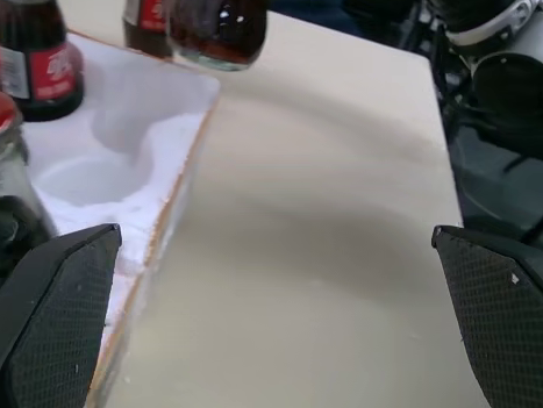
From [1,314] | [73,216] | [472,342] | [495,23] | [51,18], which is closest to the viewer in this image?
[1,314]

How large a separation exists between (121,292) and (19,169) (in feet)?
0.24

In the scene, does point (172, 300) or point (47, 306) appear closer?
point (47, 306)

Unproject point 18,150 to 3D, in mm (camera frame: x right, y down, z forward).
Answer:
(-75, -16, 131)

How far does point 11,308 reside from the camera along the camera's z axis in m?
0.06

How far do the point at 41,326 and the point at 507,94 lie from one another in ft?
1.29

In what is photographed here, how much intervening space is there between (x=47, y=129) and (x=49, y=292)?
0.846 ft

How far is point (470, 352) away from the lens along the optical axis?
0.09m

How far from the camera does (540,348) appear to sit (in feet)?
0.23

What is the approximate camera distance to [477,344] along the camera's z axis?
0.290 ft

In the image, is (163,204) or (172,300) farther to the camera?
(172,300)

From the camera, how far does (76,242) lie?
0.08 meters

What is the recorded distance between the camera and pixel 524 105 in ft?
1.23

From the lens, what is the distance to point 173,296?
304 mm

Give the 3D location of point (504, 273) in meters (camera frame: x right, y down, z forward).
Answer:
(0.039, 0.012, 0.079)

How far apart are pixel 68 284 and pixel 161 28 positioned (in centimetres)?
39.7

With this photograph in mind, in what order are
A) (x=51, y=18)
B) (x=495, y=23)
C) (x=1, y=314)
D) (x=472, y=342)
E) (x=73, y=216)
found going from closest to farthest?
1. (x=1, y=314)
2. (x=472, y=342)
3. (x=73, y=216)
4. (x=51, y=18)
5. (x=495, y=23)

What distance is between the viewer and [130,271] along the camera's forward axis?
19.5 centimetres

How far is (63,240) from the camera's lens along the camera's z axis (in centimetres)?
8.2

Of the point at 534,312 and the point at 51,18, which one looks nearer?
the point at 534,312

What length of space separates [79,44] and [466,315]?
316 millimetres

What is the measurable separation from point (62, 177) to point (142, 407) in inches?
5.43

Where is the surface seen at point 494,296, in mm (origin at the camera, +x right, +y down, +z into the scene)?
(38, 16, 82)
